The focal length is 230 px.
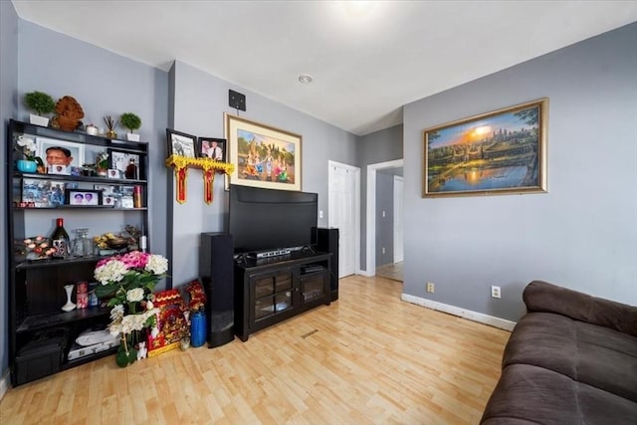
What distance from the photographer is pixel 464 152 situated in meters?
2.64

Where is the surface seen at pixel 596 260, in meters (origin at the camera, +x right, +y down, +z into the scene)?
(2.39, 0.41, 1.95)

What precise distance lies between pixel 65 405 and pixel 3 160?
1635mm

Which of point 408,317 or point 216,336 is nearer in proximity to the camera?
point 216,336

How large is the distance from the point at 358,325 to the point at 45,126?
10.4ft

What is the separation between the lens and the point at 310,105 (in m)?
3.23

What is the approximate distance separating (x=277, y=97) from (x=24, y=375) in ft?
10.9

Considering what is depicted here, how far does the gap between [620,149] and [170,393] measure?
387 cm

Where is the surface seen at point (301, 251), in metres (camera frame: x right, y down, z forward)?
(-0.23, 0.52, 3.03)

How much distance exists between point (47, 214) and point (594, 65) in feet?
15.6

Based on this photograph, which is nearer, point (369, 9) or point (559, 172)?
point (369, 9)

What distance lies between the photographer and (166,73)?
2457mm

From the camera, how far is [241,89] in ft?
8.99

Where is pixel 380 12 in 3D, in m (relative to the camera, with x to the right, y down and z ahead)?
(0.46, -1.49, 1.70)

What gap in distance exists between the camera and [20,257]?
168 centimetres

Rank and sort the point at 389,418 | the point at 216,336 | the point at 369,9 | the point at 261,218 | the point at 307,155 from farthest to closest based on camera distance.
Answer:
the point at 307,155, the point at 261,218, the point at 216,336, the point at 369,9, the point at 389,418

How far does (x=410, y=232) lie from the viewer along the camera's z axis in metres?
3.10

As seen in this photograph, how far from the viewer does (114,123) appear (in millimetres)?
2154

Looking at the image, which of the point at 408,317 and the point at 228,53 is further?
the point at 408,317

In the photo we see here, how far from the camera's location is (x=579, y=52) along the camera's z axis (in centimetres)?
201

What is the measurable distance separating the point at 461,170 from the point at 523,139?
0.59 metres

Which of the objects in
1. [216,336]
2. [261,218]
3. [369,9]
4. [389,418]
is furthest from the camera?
[261,218]

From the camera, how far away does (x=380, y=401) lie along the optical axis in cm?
146
